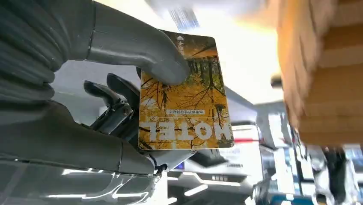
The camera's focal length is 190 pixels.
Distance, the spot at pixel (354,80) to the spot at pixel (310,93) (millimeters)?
30
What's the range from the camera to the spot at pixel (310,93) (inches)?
6
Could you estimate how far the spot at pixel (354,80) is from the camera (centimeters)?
13
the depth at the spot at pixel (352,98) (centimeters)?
14
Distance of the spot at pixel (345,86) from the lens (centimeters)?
14
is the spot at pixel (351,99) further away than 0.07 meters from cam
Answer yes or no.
yes
